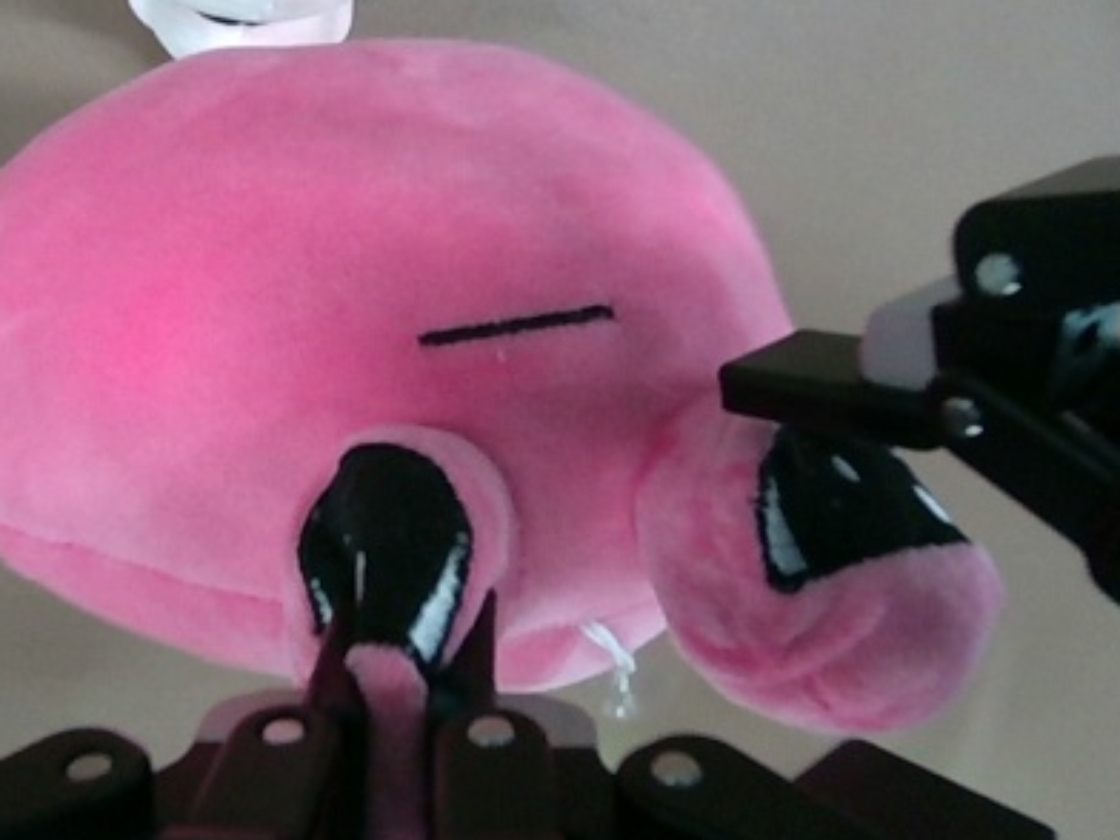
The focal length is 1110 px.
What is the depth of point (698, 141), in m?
0.59
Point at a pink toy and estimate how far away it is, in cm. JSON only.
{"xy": [370, 318], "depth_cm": 18.4}
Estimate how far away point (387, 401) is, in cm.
18.1
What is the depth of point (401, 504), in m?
0.15
